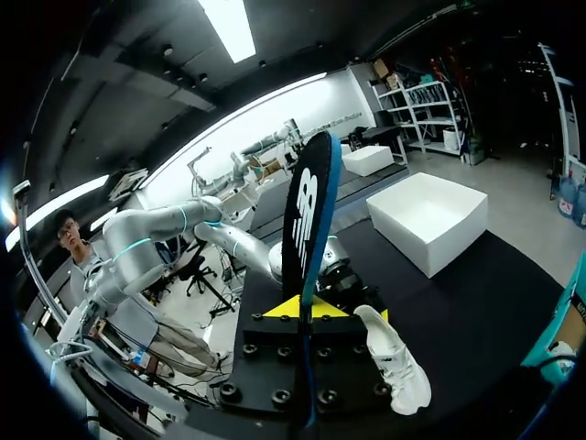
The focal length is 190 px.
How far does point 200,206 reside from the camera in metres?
0.588

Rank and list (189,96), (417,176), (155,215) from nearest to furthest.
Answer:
(155,215), (417,176), (189,96)

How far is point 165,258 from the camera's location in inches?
89.82

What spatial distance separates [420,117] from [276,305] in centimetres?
443.4

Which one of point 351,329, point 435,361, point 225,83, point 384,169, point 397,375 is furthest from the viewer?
point 225,83

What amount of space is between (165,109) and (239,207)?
3039 mm

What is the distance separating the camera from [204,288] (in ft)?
8.764

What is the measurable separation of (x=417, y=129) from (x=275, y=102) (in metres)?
3.262

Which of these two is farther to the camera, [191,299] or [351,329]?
[191,299]

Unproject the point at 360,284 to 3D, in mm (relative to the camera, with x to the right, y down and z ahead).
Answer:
(125, 138, 424)

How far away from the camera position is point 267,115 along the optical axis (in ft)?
12.874

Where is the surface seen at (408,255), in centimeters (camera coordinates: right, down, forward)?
(32.6, 9.5, 55.1)

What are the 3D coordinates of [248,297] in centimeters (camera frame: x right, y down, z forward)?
(-25.8, 31.8, 78.5)

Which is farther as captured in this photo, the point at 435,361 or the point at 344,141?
the point at 344,141

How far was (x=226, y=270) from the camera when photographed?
2030 mm

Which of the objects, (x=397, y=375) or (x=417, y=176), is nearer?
(x=397, y=375)

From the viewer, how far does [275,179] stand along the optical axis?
4.277 metres

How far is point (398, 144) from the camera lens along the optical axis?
3122 mm

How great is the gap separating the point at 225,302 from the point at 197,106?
381.3 centimetres

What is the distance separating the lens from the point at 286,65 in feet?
11.189

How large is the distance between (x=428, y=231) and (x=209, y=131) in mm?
4761

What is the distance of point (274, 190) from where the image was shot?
2.385 meters

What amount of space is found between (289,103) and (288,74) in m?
0.780
